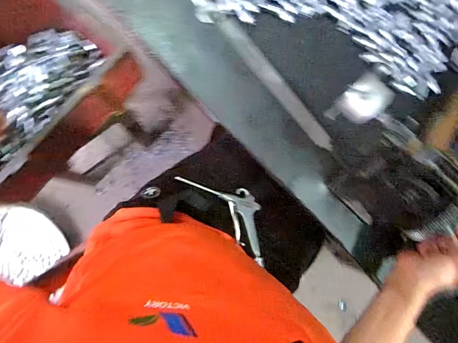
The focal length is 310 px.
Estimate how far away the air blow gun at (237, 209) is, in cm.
58.1
